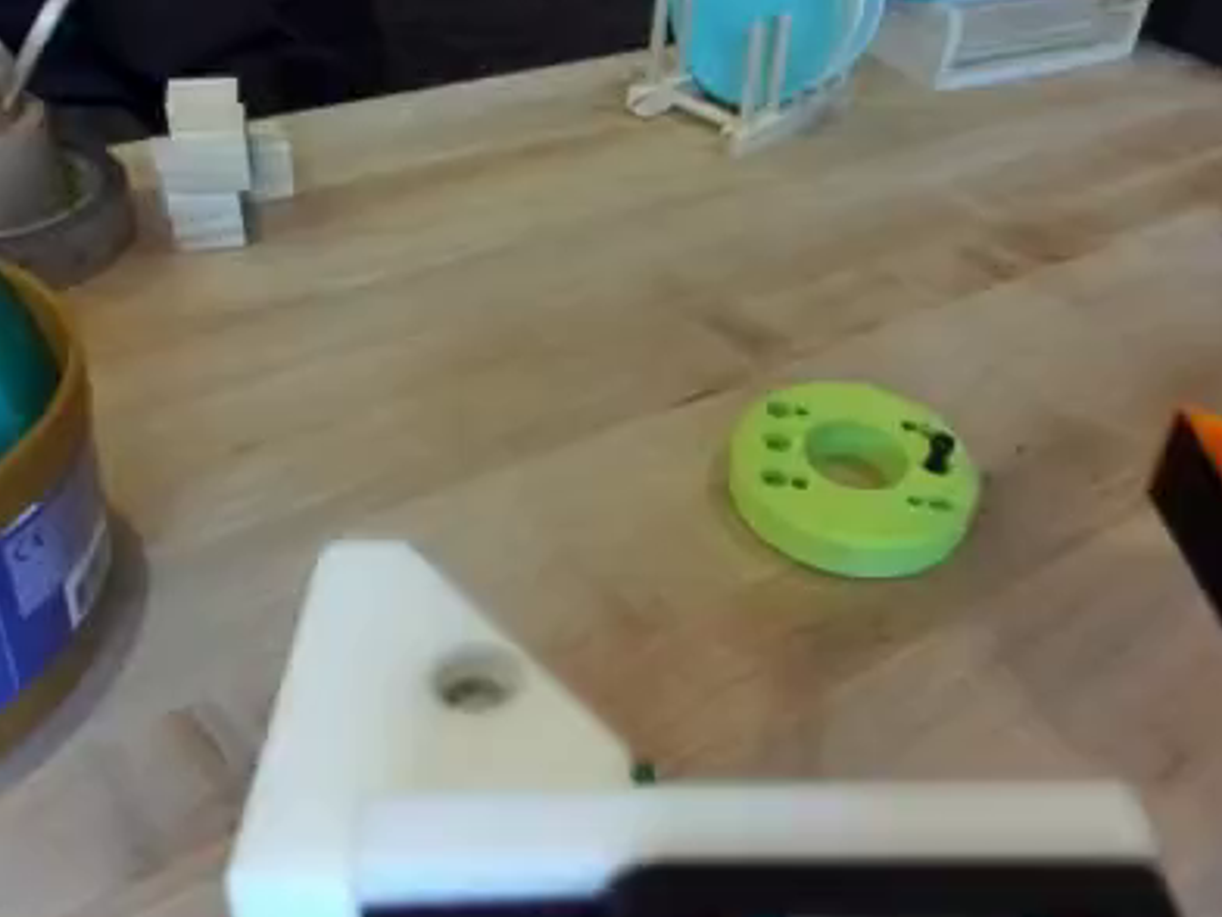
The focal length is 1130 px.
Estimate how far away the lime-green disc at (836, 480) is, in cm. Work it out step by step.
True size ≈ 9.0 cm
Edges: (727, 480), (977, 480)
Apparent size = 977 - 727 = 250 px
Distance from the camera = focal length · true size / apparent size = 1130 · 9.0 / 250 = 40.7 cm
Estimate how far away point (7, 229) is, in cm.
49.4
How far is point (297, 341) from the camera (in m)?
0.48
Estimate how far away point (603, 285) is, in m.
0.53
